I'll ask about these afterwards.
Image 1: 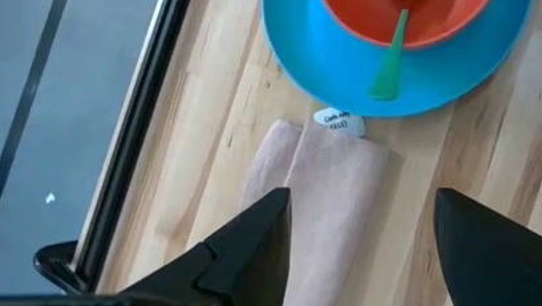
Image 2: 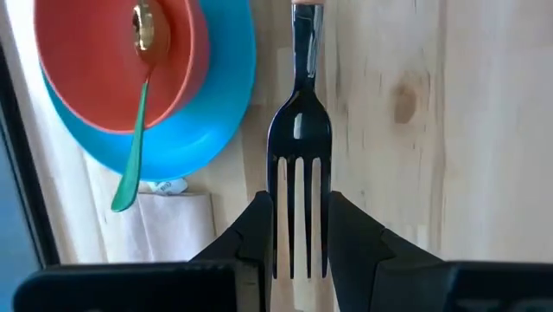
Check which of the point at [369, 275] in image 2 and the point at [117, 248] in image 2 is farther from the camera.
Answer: point at [117, 248] in image 2
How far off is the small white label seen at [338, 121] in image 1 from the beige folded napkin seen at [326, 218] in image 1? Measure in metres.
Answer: 0.094
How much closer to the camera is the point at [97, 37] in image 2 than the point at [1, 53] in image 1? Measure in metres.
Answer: 1.759
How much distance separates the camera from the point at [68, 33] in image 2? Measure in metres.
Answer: 0.246
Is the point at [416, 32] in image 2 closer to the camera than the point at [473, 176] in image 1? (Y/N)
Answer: Y
